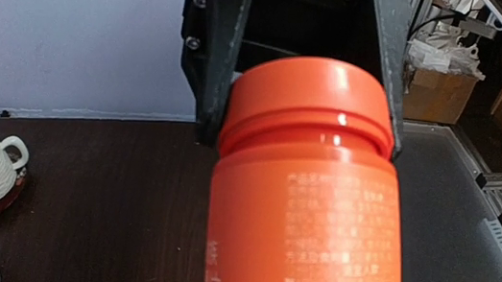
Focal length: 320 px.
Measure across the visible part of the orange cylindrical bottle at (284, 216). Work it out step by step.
True size ≈ 4.6 cm
Edge pixels: (209, 216), (398, 216)
Apparent size = 398 - 209 = 189 px
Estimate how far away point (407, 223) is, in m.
0.545
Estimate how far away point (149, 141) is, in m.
0.575
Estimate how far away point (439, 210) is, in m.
0.582
